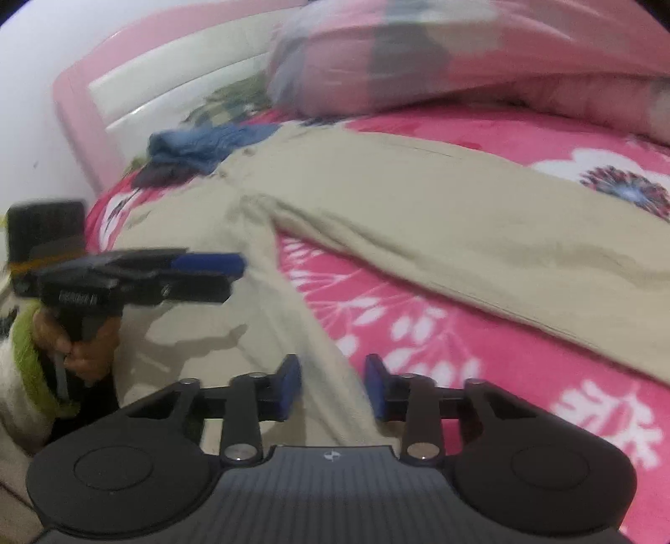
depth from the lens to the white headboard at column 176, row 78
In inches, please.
32.3 inches
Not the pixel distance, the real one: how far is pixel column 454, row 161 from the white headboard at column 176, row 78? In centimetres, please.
103.7 centimetres
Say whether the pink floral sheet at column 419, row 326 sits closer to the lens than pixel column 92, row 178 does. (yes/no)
yes
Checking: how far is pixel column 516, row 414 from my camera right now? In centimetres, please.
6.7 centimetres
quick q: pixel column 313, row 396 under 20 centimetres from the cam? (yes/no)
yes
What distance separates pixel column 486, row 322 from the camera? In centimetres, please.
16.3 centimetres
